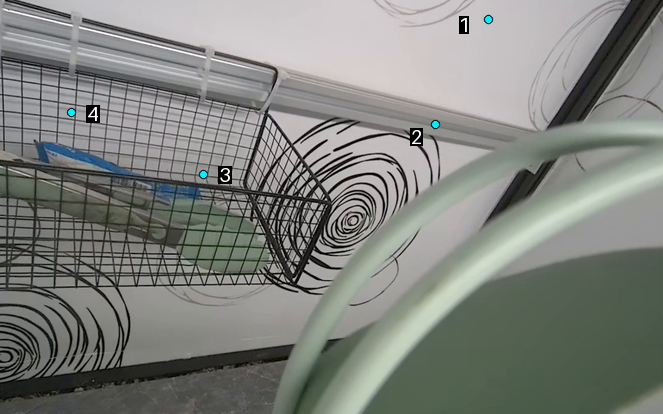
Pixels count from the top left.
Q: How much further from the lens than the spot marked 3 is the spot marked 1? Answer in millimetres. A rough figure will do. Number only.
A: 92
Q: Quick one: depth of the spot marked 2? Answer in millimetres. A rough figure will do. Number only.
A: 573
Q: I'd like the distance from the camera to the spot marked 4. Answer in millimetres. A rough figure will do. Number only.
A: 349
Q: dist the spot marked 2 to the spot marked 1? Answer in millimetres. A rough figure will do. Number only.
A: 130
